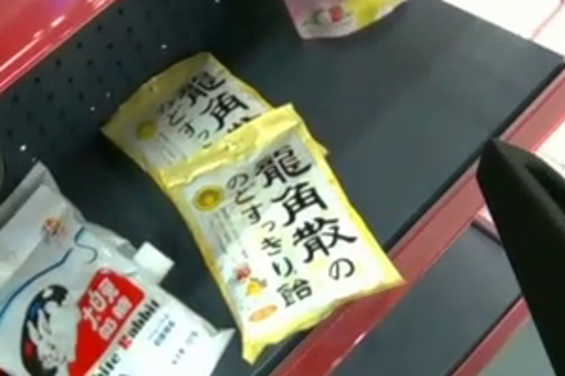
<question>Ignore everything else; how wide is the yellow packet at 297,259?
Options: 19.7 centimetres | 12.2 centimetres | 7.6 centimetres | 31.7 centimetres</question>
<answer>12.2 centimetres</answer>
